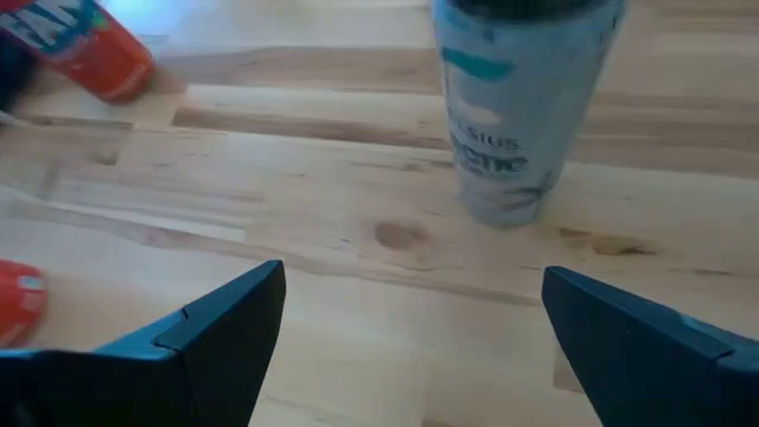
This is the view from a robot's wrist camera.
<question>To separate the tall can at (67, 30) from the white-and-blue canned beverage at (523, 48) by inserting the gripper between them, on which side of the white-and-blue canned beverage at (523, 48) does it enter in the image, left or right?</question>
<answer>left</answer>
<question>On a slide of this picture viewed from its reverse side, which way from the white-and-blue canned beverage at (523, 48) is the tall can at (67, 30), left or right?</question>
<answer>right</answer>
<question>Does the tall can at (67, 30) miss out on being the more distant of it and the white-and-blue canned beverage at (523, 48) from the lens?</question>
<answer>no</answer>
